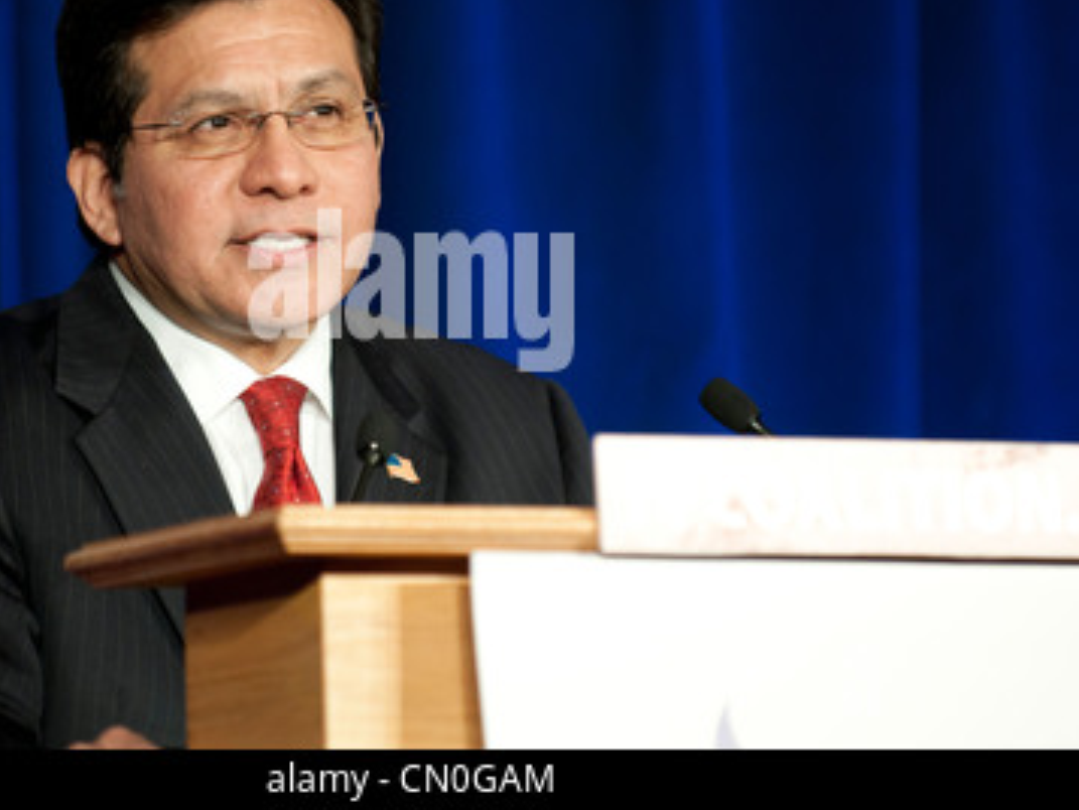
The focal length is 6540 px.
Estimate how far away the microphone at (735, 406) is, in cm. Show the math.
Opposite edges: (708, 381), (771, 435)
Physical size across the line of sight ≈ 3.9 cm
Size in pixels = √((771 - 708)² + (435 - 381)²) = 83 px
Distance from the camera = focal length · physical size / size in pixels = 6540 · 3.9 / 83 = 307.3 cm
